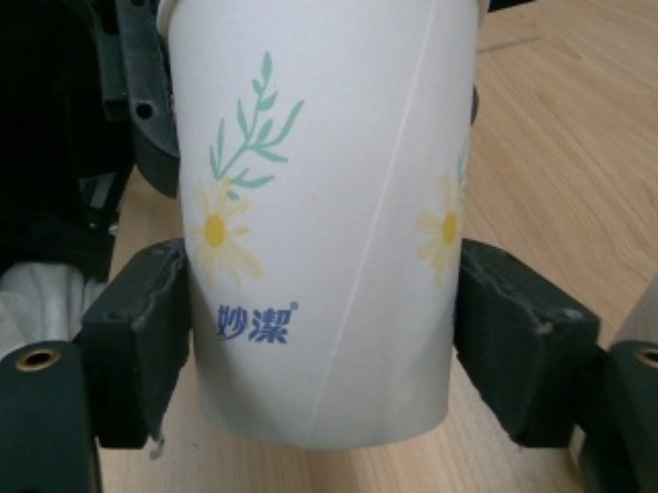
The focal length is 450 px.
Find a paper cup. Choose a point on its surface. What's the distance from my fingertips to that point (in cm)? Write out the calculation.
Where the fingertips would meet: pixel (316, 272), depth ≈ 11.2 cm
Paper cup: pixel (321, 89), depth ≈ 6.6 cm
Forward = object depth − fingertip depth = 6.6 − 11.2 = -4.6 cm
Right of the fingertips ≈ -0.3 cm
Down from the fingertips ≈ -3.0 cm
Total distance = √(forward² + right² + down²) = √((-4.6)² + (-0.3)² + (-3.0)²) = 5.5 cm
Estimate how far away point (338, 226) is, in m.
0.070
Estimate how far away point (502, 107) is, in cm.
35.1
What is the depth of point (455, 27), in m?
0.070
